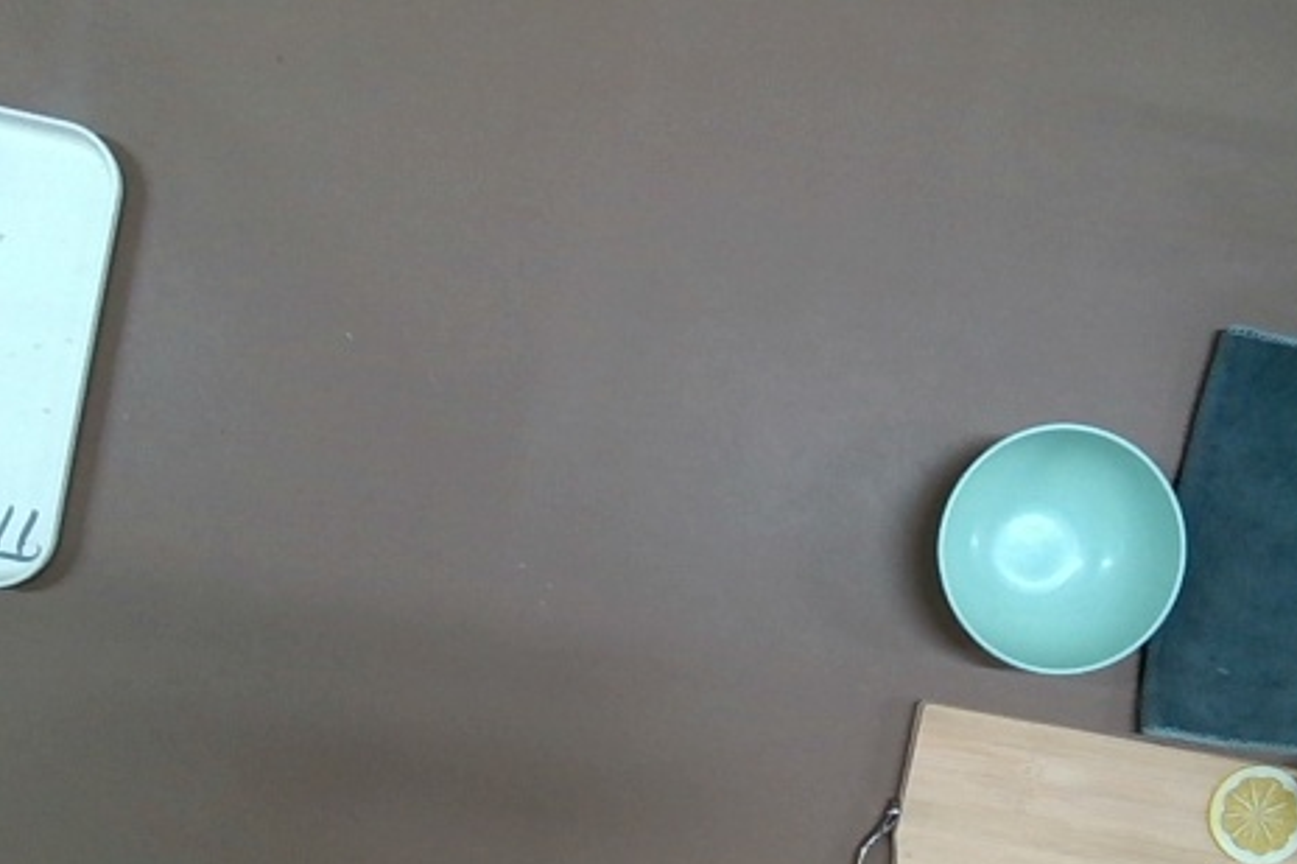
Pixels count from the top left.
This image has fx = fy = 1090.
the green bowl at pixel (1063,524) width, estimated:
13.3 centimetres
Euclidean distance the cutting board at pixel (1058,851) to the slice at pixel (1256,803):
11.8 centimetres
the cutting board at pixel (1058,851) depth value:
62.4 centimetres
